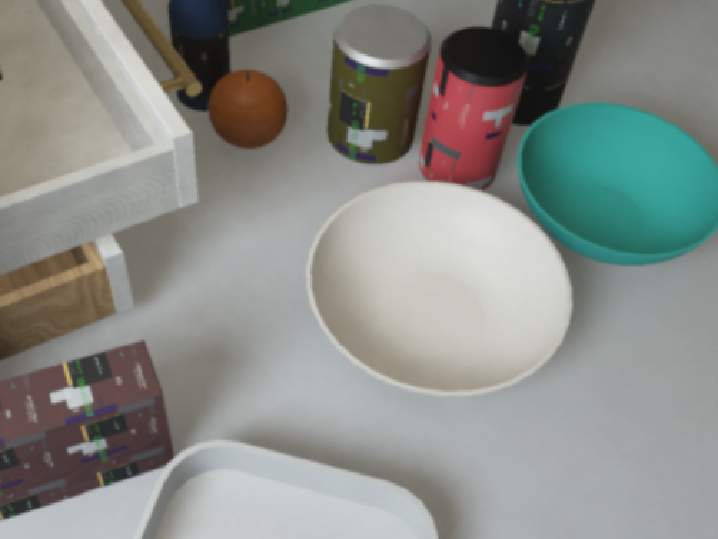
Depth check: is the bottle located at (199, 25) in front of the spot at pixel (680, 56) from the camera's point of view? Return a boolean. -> True
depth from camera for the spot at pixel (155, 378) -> 20.3 in.
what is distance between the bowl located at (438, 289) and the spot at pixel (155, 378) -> 9.6 in.
